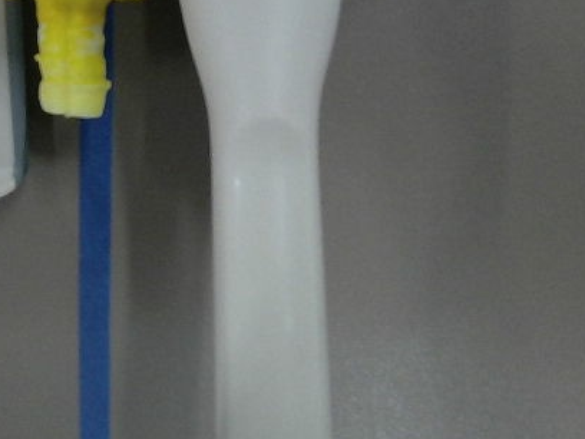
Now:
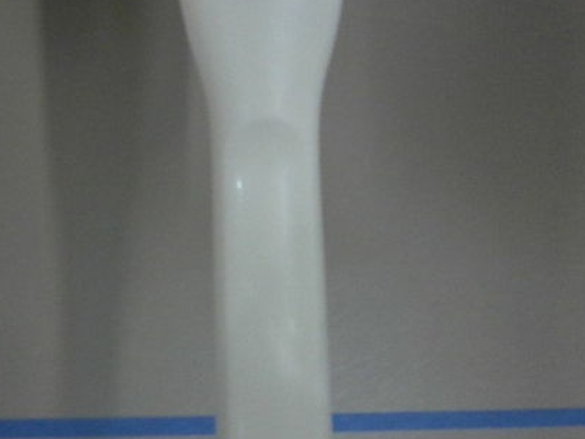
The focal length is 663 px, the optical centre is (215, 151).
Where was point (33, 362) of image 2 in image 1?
hidden
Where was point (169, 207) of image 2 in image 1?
[419, 221]
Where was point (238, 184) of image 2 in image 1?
moved
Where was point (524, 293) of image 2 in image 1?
out of view
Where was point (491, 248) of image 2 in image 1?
out of view
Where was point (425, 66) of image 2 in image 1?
out of view
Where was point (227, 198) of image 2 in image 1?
moved
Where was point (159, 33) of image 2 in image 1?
out of view
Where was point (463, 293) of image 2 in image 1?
out of view
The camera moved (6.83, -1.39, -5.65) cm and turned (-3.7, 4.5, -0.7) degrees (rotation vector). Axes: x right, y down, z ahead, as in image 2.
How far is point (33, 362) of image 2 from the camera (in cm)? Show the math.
Same point in image 1: hidden, so can't triangulate
Depth by eye: about 28.8 cm
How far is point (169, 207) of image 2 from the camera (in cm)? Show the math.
Same point in image 1: (419, 221)
Lens distortion: small
Without the rotation = (419, 221) rotated by (3.7, -4.5, 0.7) degrees = (362, 179)
Parallax in x = 362 - 169 = 193 px
Pixels from centre = 362 - 215 = 147 px
Depth = (focal length * move right - pixels from centre * move ahead) / parallax = (663 * 6.83 - 147 * (-5.65)) / 193 = (4528.29 - (-830.55)) / 193 = 5358.84 / 193 = 27.8 cm
